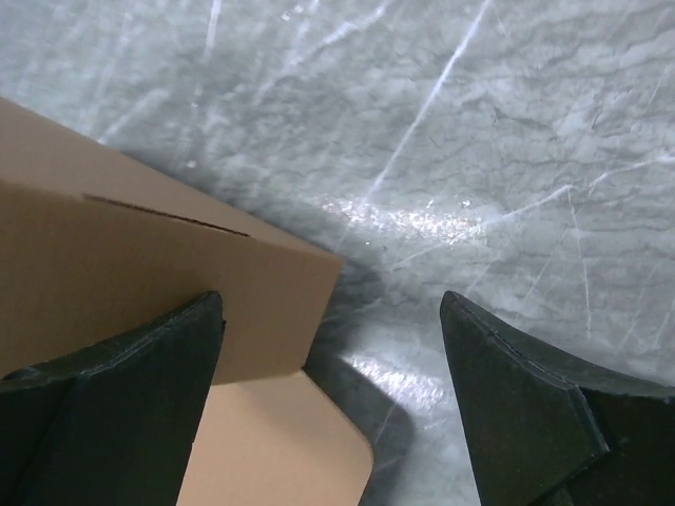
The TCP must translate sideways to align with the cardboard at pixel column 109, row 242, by 2.3in left.
